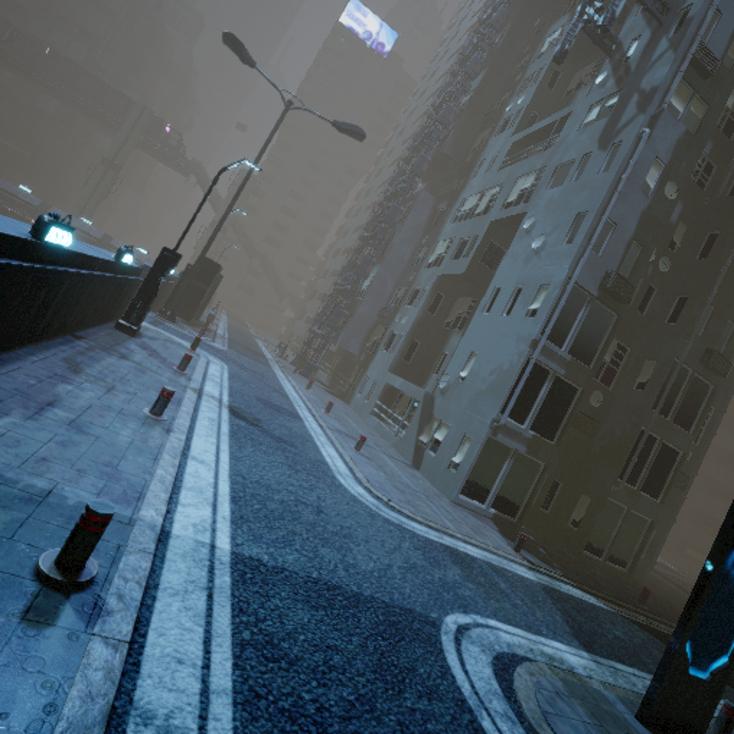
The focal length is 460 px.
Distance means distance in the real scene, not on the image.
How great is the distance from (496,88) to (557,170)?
1607 centimetres

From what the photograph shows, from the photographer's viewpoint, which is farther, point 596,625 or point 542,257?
point 542,257

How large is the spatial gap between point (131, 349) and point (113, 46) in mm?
77028

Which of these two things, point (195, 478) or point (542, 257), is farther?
point (542, 257)

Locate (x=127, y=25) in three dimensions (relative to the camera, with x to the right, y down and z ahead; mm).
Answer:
(-35062, -50518, 66694)

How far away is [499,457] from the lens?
15.8 metres

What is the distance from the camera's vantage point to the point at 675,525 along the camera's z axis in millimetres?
40716

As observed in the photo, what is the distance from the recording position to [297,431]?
1399cm

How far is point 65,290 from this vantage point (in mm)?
9524

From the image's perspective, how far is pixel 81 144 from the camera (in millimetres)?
69510

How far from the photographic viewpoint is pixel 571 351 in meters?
16.0

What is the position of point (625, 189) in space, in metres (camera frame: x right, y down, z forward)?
(9.14, -6.29, 15.42)

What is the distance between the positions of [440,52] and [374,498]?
69605 mm

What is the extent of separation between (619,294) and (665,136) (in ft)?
20.0

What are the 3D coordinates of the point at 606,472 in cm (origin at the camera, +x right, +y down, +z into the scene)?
(927, 399, 1760)

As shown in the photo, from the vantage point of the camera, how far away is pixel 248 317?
7722 centimetres

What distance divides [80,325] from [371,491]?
8.51 m

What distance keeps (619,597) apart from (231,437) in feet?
41.6

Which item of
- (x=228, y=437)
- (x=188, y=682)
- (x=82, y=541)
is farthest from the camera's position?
(x=228, y=437)

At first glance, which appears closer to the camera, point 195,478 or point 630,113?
point 195,478

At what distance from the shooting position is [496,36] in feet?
100

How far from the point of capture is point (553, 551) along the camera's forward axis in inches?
631

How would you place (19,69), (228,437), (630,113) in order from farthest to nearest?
(19,69) > (630,113) > (228,437)
